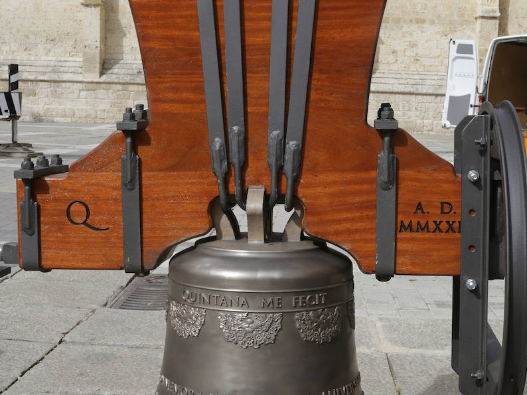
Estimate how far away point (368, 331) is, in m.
4.898
